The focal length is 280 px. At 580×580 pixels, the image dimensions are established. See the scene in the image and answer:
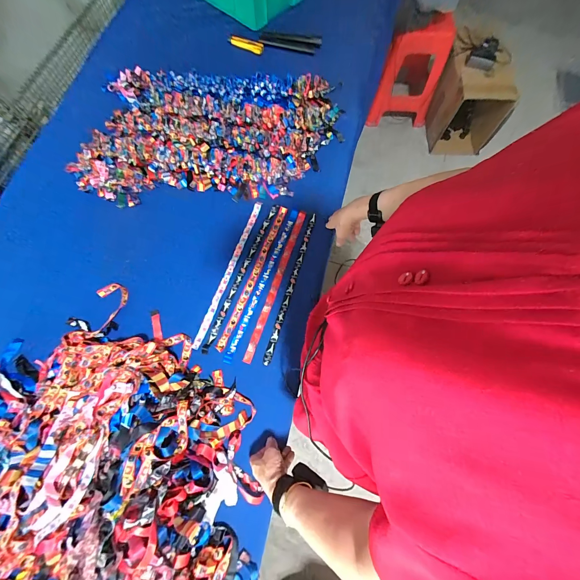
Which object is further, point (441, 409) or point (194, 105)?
point (194, 105)

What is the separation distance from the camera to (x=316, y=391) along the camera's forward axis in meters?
0.384

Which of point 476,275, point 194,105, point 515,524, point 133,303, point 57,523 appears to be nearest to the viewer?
point 515,524

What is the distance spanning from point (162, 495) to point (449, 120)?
234.0 centimetres

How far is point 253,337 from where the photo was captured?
28.31 inches

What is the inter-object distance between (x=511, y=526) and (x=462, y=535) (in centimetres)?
2.8

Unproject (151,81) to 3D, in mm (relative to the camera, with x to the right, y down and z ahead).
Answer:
(-474, -714, 953)

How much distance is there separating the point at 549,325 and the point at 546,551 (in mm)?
107

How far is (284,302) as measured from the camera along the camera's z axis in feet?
2.462

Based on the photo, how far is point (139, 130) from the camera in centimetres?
89.7

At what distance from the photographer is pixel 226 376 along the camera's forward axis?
2.246 feet

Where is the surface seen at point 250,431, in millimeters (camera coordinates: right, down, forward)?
(-91, 329, 646)

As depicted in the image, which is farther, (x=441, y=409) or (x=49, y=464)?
(x=49, y=464)

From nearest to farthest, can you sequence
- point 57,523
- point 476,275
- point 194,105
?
point 476,275
point 57,523
point 194,105

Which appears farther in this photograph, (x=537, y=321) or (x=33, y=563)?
(x=33, y=563)

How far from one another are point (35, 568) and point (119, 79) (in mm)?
1335

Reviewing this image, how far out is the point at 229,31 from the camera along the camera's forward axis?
1101 millimetres

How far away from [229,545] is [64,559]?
0.320 meters

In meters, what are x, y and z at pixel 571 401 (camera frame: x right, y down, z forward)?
(0.131, 0.052, 0.130)

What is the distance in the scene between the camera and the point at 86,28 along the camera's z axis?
1505mm

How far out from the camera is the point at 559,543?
5.03 inches

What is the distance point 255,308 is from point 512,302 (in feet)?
2.054

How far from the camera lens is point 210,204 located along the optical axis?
84.6 centimetres
